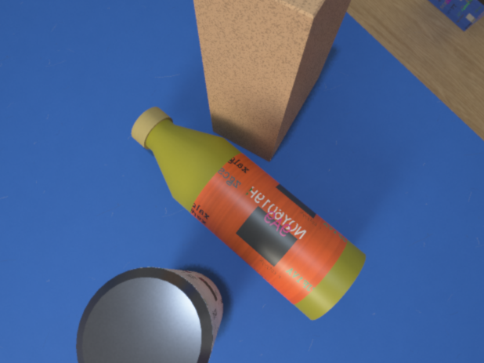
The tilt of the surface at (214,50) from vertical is 0 degrees.
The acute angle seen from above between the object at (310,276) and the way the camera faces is 54 degrees.
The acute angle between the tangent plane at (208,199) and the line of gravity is 57 degrees.
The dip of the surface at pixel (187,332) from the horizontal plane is 0 degrees.
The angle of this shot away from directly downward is 15 degrees.
